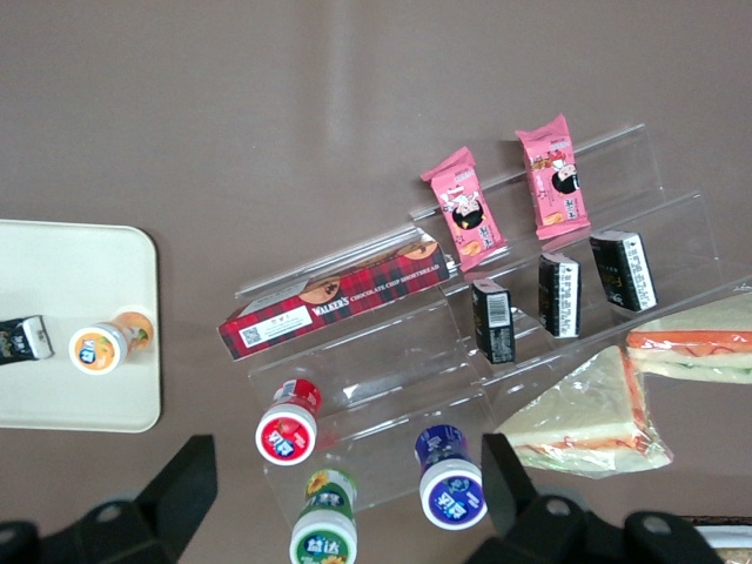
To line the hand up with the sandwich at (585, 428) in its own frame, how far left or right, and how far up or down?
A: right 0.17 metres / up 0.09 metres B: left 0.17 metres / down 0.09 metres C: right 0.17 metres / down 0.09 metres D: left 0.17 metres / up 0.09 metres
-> C
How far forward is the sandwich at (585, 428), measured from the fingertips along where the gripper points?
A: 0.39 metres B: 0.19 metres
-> B
